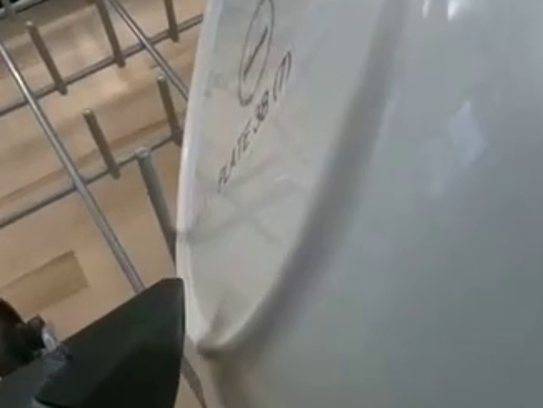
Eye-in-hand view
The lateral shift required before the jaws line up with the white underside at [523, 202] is 2 centimeters right.
